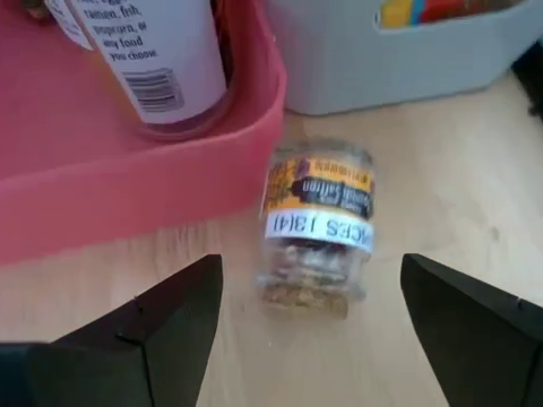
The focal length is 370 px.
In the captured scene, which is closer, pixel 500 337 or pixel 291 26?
pixel 500 337

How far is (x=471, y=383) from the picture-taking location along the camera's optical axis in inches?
2.90

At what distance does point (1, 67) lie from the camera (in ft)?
0.611

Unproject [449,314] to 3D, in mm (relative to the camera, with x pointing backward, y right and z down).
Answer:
(-80, 40, 25)

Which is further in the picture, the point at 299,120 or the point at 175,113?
the point at 299,120

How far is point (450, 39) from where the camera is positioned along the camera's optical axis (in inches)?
5.69

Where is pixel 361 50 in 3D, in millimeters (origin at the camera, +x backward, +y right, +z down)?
(-139, 34, -59)

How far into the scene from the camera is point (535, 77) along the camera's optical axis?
0.173 meters

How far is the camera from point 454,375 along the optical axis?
79mm

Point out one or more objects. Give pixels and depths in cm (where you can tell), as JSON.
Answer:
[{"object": "red tray", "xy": [83, 148], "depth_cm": 16.6}, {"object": "grey container", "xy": [410, 46], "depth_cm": 14.3}, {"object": "white bottle", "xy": [155, 57], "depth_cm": 12.6}, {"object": "small spice jar", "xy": [313, 240]}]

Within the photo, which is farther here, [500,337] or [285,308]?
[285,308]

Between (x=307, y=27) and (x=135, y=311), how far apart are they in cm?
10.8

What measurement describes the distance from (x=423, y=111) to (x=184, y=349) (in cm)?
15.1

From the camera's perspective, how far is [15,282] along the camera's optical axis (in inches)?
5.64

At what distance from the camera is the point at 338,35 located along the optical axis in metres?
0.131

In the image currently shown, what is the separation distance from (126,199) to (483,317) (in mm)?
108

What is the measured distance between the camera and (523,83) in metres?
0.177

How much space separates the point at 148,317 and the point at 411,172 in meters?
0.129
